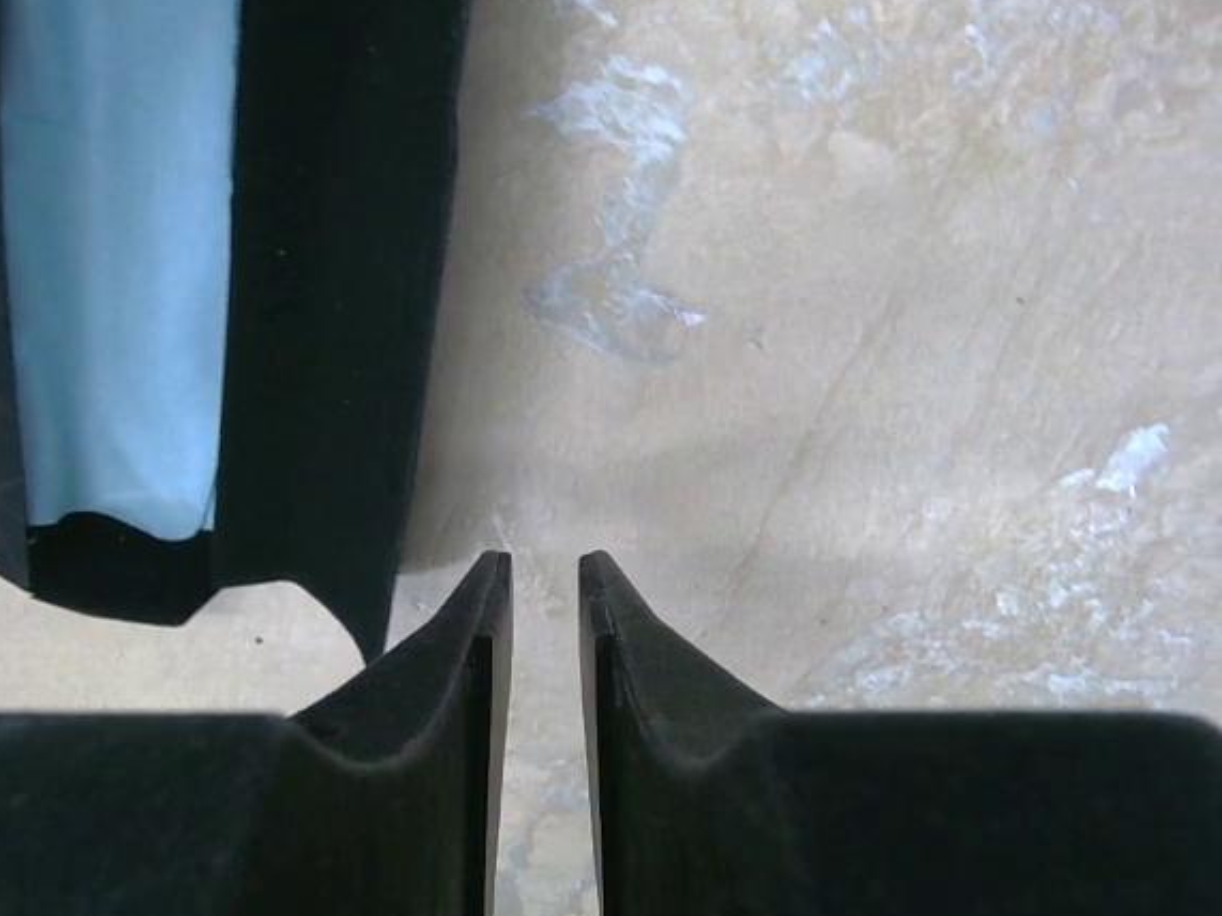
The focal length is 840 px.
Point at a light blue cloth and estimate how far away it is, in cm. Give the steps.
Location: (120, 41)
Opposite edges: (6, 243), (227, 247)
Size in pixels = sqrt((227 - 6)^2 + (247 - 243)^2) = 221 px
Actual size: about 4.5 cm
Depth = focal length * actual size / size in pixels = 840 * 4.5 / 221 = 17.1 cm
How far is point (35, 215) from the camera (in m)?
0.175
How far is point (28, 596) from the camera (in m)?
0.228
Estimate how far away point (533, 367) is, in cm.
18.5
